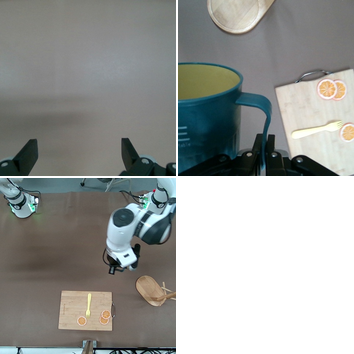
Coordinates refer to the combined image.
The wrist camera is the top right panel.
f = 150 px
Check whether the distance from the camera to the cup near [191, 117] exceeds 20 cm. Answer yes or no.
No.

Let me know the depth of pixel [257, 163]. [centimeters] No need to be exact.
The estimated depth of pixel [257, 163] from the camera is 12 cm.

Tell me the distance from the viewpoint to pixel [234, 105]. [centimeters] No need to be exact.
The distance between the lens and pixel [234, 105] is 12 cm.

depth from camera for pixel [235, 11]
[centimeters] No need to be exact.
Pixel [235, 11] lies at roughly 40 cm from the camera.

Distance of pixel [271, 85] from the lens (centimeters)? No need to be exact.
The distance from the camera to pixel [271, 85] is 43 cm.

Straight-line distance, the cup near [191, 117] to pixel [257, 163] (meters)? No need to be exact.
Taking depth into account, the cup near [191, 117] and pixel [257, 163] are 0.06 m apart.

